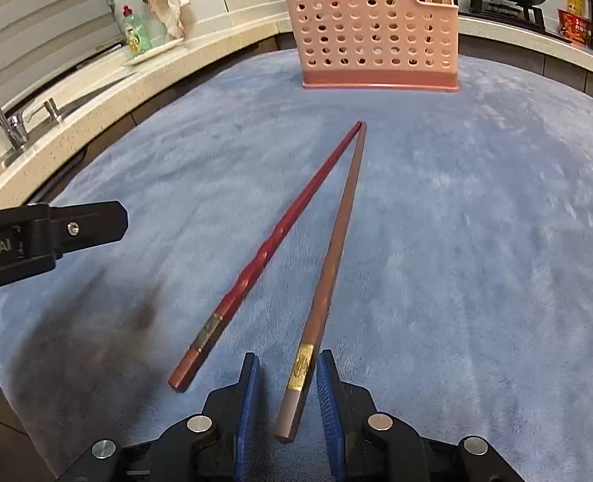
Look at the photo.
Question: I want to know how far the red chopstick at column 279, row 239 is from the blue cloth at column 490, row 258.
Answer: A string stretched from the red chopstick at column 279, row 239 to the blue cloth at column 490, row 258 would measure 0.114 m.

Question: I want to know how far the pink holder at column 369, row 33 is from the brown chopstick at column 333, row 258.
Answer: A string stretched from the pink holder at column 369, row 33 to the brown chopstick at column 333, row 258 would measure 0.272 m.

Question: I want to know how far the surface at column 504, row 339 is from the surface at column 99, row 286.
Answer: A string stretched from the surface at column 504, row 339 to the surface at column 99, row 286 would measure 0.231 m.

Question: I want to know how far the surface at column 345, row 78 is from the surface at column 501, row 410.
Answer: A string stretched from the surface at column 345, row 78 to the surface at column 501, row 410 would measure 0.349 m.

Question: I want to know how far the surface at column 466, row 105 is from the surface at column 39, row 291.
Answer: A string stretched from the surface at column 466, row 105 to the surface at column 39, row 291 would measure 0.430 m.

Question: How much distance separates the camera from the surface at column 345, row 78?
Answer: The camera sees the surface at column 345, row 78 at a depth of 0.331 m.

